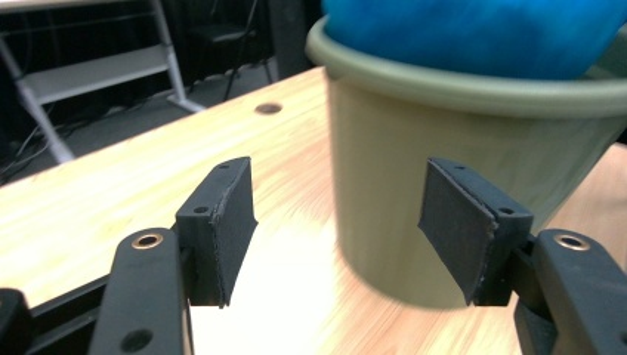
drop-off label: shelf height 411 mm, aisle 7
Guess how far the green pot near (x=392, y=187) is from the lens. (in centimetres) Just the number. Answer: 20.6
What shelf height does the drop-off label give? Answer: The label gives a shelf height of 411 mm.
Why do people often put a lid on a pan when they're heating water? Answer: A lid keeps heat and steam in, so the water boils faster.
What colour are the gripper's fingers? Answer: Dark grey or black
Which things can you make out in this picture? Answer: There is a round container with something blue in it, a wooden table, two gripper fingers, and a metal-legged piece of furniture with some cables in the background.
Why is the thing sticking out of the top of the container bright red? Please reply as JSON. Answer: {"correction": "The thing at the top of the container is blue, not red."}
